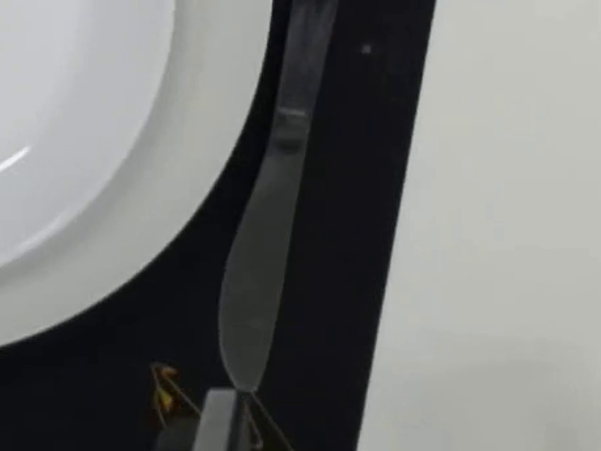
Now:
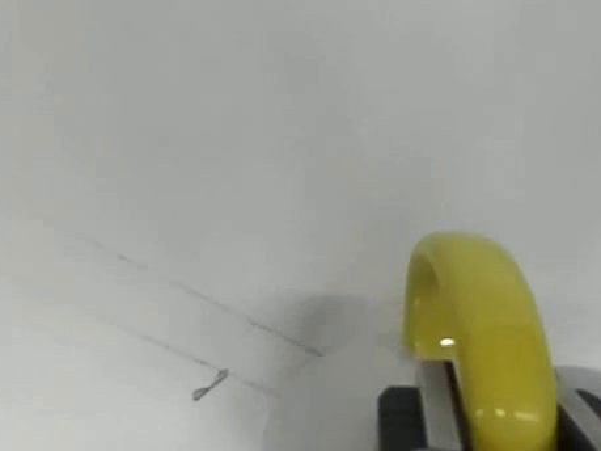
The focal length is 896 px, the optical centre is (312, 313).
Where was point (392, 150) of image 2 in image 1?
out of view
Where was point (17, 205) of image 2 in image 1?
out of view
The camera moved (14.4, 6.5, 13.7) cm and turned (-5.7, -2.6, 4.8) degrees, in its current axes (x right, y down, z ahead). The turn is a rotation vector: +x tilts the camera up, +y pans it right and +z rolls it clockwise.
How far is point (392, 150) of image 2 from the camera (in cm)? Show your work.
Same point in image 1: out of view, so can't triangulate
Depth by eye ≈ 22.6 cm
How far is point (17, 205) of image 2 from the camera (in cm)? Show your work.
Same point in image 1: out of view, so can't triangulate
Depth by eye ≈ 22.3 cm
